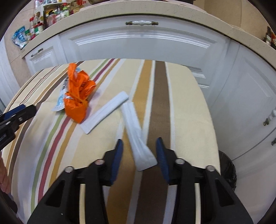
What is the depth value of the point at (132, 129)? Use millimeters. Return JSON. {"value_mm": 128}
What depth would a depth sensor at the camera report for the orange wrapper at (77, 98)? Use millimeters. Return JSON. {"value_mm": 135}
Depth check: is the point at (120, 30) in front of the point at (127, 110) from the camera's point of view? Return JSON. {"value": false}
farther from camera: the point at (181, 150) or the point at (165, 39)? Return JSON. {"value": "point at (165, 39)"}
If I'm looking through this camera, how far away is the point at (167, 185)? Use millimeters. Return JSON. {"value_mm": 93}
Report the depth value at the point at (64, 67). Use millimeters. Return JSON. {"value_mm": 301}
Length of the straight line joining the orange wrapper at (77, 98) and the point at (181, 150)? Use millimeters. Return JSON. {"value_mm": 158}
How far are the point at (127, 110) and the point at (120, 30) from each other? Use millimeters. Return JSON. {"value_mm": 366}
